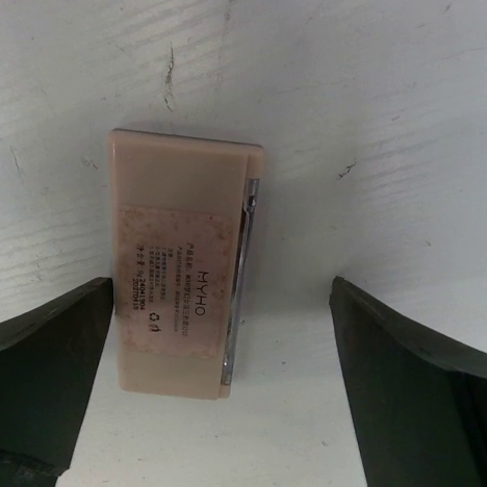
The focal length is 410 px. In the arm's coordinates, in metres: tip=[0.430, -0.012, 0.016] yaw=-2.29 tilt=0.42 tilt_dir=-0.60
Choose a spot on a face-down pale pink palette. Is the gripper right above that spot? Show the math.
Face-down pale pink palette: at (179, 262)
Spot straight below the gripper: (221, 288)
Gap right in the image ~ -0.012 m
Gap up in the image ~ 0.016 m
Image right, in the arm's axes = (cos(yaw), sin(yaw)) = (cos(-2.29), sin(-2.29)) = (-0.659, -0.752)
Image up, in the arm's axes = (-sin(yaw), cos(yaw)) = (0.752, -0.659)
Move = gap right * image right + gap up * image up = -0.012 * (-0.659, -0.752) + 0.016 * (0.752, -0.659) = (0.020, -0.002) m
New position = tip + move = (0.430, -0.012) + (0.020, -0.002) = (0.450, -0.014) m
Length of the move = sqrt(0.020**2 + (-0.002)**2) = 0.02010 m
Lined up (within 0.02 m)? 0.02010 >= 0.02, so no
